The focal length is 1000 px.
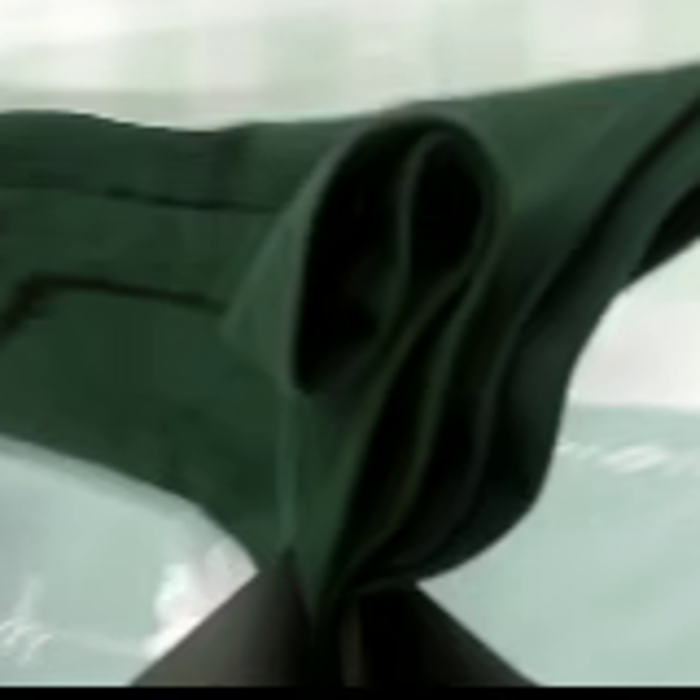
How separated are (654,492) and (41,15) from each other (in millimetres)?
363

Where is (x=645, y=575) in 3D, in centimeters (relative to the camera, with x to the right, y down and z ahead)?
(10.9, 8.3, 37.2)

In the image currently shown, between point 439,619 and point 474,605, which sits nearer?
point 439,619

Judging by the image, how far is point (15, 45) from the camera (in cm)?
50.3

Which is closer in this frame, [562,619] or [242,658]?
[242,658]

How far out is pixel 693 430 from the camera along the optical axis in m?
0.363

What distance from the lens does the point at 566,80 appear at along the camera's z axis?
0.377 m

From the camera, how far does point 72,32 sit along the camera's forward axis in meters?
0.484

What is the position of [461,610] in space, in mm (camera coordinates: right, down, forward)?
(45, 104, 400)

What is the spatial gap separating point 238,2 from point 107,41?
0.246 ft

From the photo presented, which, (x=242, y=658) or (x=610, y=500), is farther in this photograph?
(x=610, y=500)

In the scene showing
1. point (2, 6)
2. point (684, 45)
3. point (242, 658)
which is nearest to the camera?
point (242, 658)

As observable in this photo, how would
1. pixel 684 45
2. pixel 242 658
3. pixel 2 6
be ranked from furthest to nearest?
pixel 2 6 → pixel 684 45 → pixel 242 658

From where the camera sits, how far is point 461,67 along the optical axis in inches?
15.51

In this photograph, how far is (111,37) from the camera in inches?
18.61

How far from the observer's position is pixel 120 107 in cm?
47.0

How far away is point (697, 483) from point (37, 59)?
36.3 cm

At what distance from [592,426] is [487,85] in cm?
13.7

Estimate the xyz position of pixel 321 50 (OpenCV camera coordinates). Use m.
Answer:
(-0.012, -0.125, 0.420)

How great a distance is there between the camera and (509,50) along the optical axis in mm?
385

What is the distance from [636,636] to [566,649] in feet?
0.087

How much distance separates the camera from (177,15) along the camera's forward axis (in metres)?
0.455

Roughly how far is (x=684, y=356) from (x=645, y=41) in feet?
0.370
